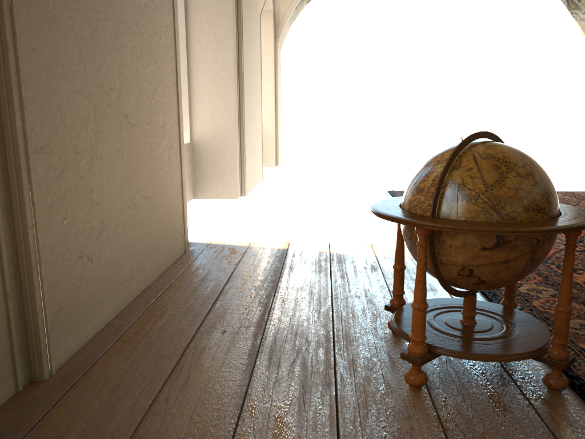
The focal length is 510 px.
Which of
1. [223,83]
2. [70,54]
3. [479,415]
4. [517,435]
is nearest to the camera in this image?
[517,435]

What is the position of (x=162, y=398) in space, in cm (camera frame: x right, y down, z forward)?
(-72, 93, 281)

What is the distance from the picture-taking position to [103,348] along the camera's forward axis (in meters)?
3.44

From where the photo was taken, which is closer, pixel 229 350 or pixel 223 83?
pixel 229 350

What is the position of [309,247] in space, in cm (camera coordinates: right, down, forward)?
(22, 22, 625)

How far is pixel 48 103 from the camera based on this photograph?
303 centimetres

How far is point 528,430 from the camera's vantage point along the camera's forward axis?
2.51 metres

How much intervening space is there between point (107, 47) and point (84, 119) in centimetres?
72

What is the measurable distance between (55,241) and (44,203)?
259 millimetres

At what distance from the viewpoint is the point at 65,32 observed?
3220 mm

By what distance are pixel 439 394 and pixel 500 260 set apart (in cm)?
82

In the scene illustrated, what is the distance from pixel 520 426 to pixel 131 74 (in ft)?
12.6

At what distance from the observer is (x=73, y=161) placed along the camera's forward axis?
3339mm

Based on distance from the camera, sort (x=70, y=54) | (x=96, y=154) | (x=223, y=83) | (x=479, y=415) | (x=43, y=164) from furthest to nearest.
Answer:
(x=223, y=83) → (x=96, y=154) → (x=70, y=54) → (x=43, y=164) → (x=479, y=415)

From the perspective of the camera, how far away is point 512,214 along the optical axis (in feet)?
8.69

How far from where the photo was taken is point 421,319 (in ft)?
9.23

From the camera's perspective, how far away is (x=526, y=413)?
265 cm

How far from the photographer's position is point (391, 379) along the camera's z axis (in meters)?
3.02

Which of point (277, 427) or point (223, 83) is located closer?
point (277, 427)

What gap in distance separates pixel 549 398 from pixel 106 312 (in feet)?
9.99

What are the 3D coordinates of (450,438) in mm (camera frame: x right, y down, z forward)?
(763, 1006, 2445)

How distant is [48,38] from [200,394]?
7.47ft

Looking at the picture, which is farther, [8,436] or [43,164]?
[43,164]
